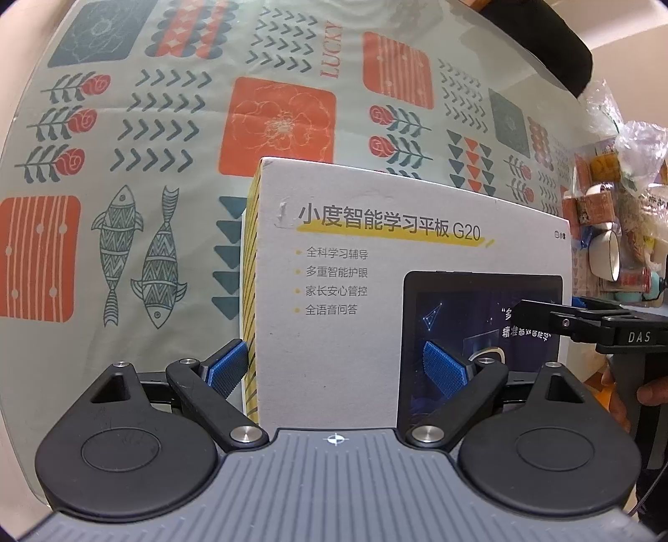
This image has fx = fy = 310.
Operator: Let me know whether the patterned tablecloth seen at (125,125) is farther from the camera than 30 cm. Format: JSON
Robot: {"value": false}
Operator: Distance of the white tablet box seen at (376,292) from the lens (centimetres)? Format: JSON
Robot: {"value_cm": 13.7}
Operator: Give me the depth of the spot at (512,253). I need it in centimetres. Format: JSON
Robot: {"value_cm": 17.4}
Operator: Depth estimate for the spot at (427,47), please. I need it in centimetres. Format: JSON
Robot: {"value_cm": 34.0}
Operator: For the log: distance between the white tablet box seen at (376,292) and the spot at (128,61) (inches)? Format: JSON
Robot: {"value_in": 11.7}
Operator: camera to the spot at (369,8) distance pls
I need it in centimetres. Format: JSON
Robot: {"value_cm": 30.4}
